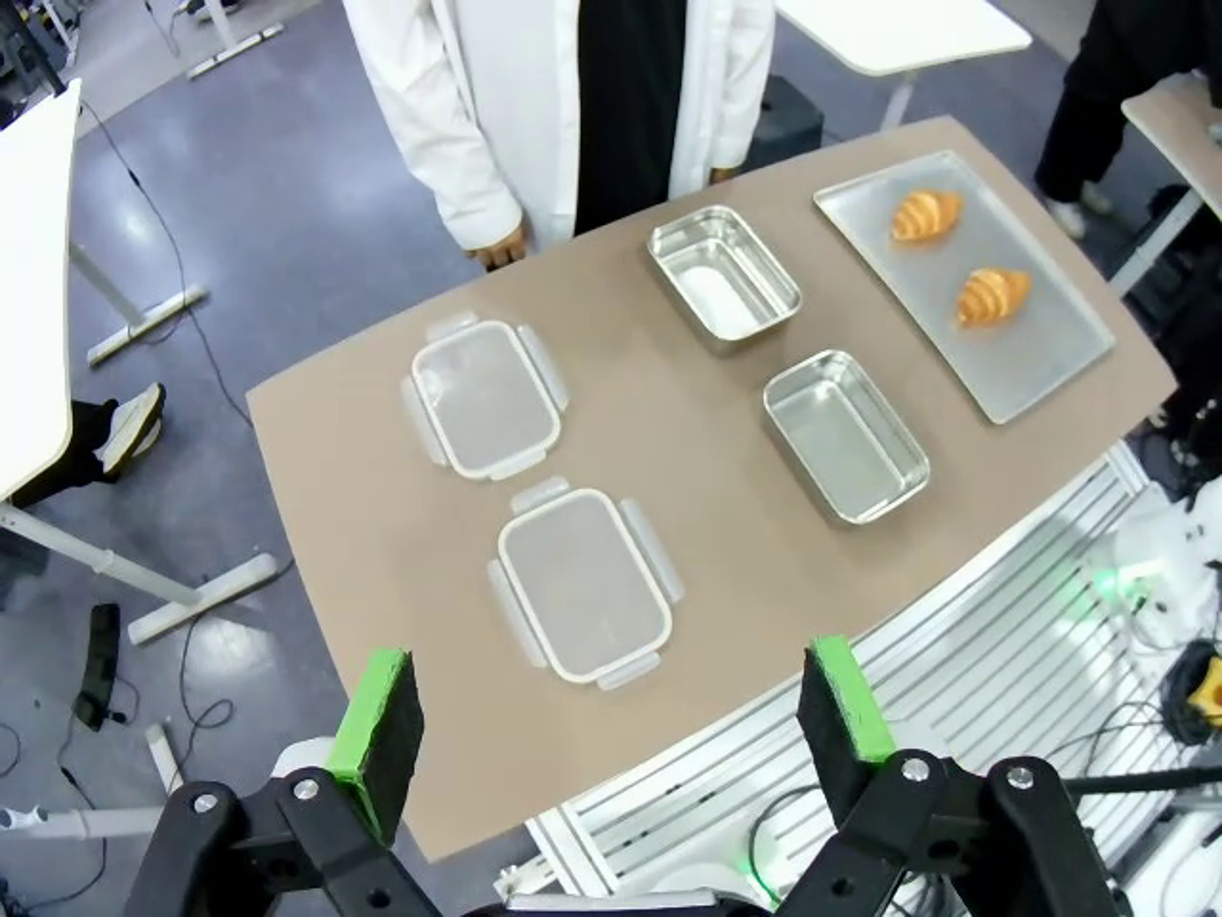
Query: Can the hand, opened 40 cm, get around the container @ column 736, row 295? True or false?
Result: true
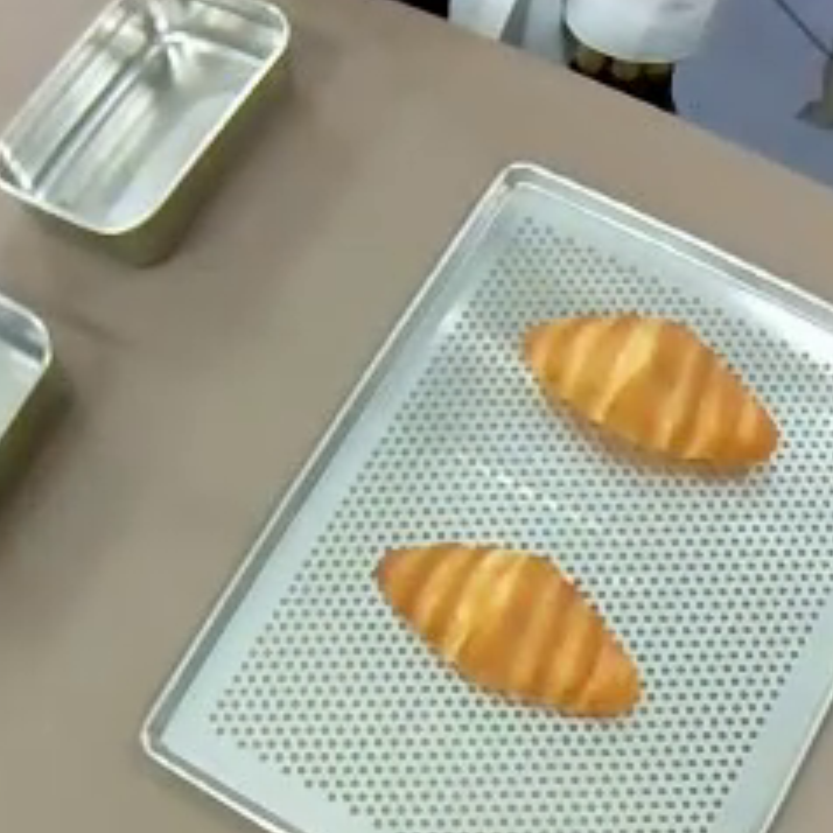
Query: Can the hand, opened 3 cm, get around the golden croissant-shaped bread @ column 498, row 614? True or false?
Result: false
